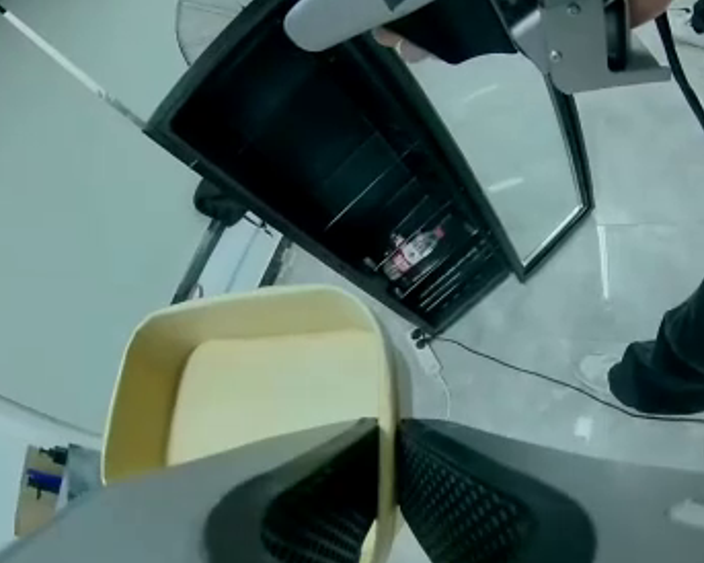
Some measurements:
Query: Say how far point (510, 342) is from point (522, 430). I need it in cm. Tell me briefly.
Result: Point (522, 430) lies at a distance from point (510, 342) of about 27.9cm.
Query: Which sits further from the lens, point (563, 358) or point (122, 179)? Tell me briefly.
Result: Of the pair point (122, 179) and point (563, 358), the one farther out is point (122, 179).
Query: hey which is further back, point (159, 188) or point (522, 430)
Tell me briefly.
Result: Of point (159, 188) and point (522, 430), the more remote from the camera is point (159, 188).
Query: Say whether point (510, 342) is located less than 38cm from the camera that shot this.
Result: no
